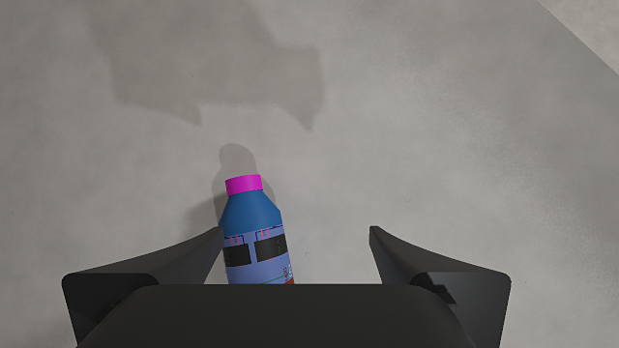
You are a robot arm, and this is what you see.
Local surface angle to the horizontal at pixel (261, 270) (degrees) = 22
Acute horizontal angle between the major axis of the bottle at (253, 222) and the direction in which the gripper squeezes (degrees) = 78
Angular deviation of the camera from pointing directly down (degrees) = 8
